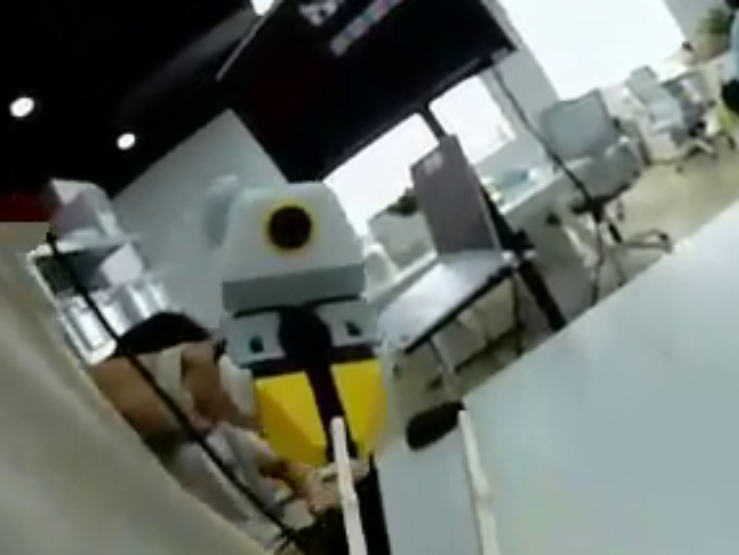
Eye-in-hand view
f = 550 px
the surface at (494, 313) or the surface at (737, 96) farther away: surface at (494, 313)
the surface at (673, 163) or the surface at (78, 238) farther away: surface at (673, 163)
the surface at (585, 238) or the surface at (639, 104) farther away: surface at (639, 104)
